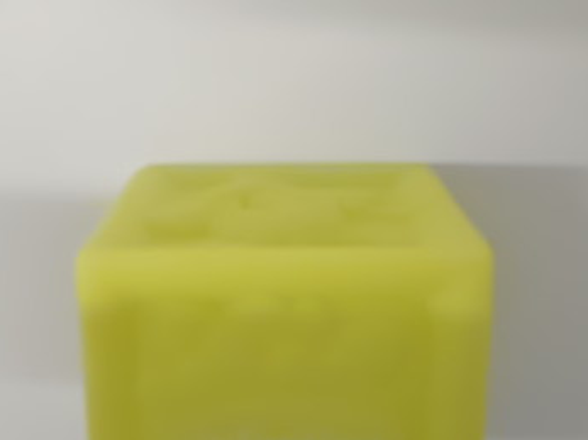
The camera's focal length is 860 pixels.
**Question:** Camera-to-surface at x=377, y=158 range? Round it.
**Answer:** The depth is 0.16 m.

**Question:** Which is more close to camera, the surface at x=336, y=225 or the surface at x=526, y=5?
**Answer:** The surface at x=336, y=225 is nearer the lens.

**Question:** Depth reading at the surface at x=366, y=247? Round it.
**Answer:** Its depth is about 0.11 m.

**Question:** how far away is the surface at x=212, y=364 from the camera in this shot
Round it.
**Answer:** Somewhere near 0.12 m.

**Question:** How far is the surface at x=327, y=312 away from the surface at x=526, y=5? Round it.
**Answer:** I get 0.07 m.

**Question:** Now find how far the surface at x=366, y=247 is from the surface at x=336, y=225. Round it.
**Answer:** About 0.01 m apart.

